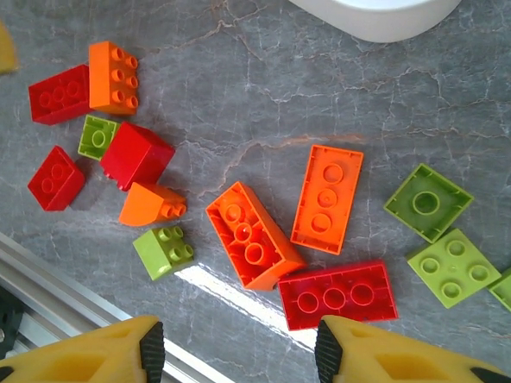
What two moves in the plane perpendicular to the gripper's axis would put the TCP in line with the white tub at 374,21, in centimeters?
6.7 right, 8.2 up

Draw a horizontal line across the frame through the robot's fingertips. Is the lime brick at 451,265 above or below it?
above

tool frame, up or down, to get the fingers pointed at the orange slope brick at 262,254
down

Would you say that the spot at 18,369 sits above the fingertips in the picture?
no

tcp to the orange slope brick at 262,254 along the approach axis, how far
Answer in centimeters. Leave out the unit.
10.0

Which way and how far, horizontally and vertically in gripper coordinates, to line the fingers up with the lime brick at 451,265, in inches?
4.5 right, 1.4 down

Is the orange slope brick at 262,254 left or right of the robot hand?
right

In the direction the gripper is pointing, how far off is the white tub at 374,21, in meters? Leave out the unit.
0.120

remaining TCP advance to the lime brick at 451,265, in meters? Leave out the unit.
0.078

